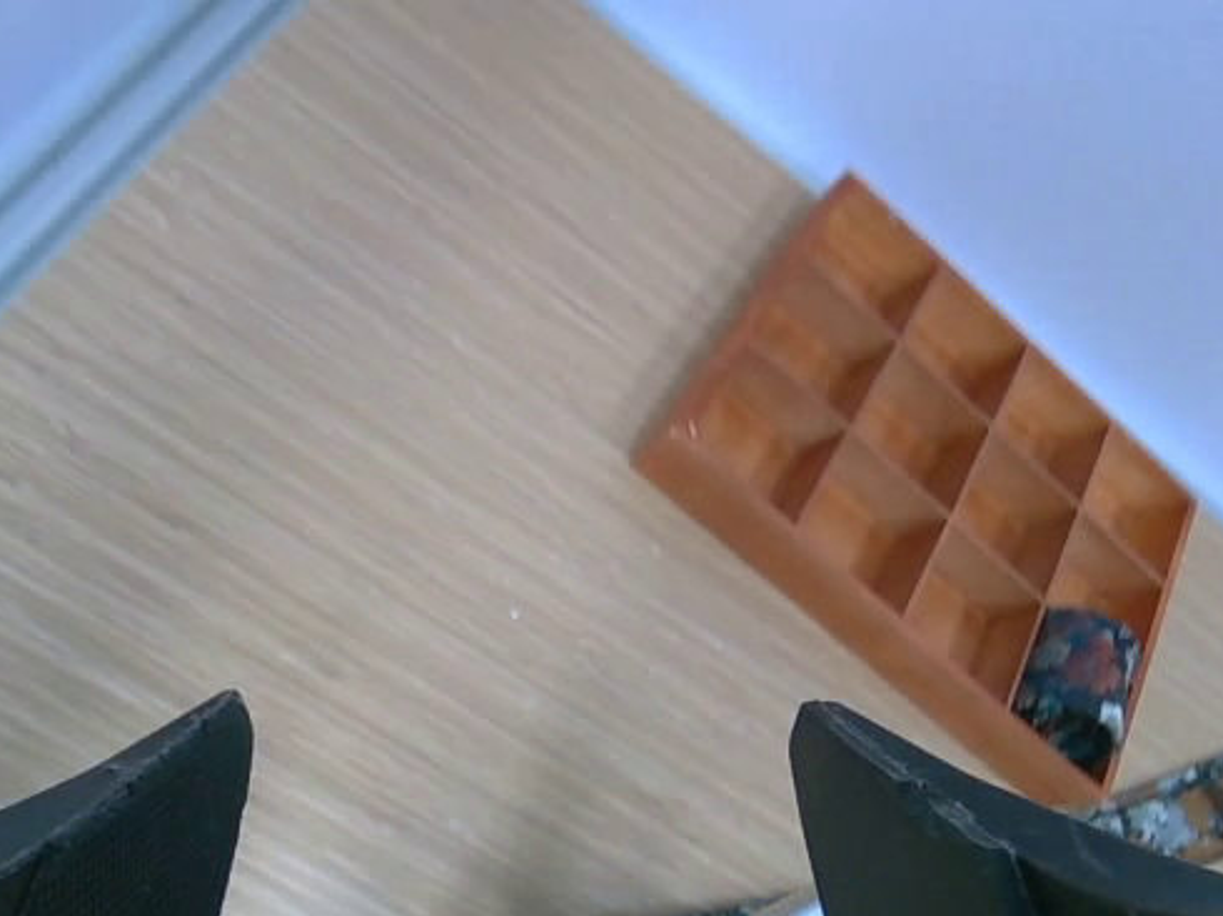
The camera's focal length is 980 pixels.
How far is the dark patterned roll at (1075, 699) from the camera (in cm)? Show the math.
Physical size ≈ 8.4 cm
Edge pixels: (1059, 749), (1104, 614)
Apparent size = √((1104 - 1059)² + (749 - 614)²) = 142 px
Distance from the camera = focal length × physical size / apparent size = 980 × 8.4 / 142 = 58.0 cm
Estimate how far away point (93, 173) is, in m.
0.484
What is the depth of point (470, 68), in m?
0.595
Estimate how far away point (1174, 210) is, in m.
0.612
